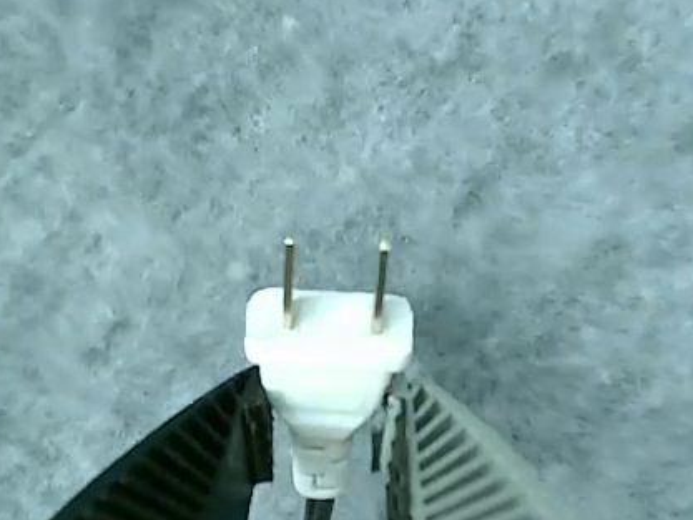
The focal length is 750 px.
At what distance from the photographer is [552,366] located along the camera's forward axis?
14.8 centimetres

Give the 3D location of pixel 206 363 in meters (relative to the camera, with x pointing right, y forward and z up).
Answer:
(-0.029, 0.154, -0.021)

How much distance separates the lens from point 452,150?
0.137 metres

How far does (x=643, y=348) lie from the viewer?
14.5 cm

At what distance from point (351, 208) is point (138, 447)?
0.059m

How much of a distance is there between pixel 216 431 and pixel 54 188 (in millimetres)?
60

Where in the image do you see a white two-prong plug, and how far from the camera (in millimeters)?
(329, 343), 116 millimeters

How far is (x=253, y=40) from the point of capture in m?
0.133

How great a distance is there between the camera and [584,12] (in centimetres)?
13.0

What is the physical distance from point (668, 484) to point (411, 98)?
96 mm

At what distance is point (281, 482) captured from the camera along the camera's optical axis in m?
0.161

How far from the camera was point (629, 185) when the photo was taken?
13.5cm

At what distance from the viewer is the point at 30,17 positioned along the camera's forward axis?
5.14 inches

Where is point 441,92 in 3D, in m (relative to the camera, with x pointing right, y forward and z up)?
(0.017, 0.135, 0.030)
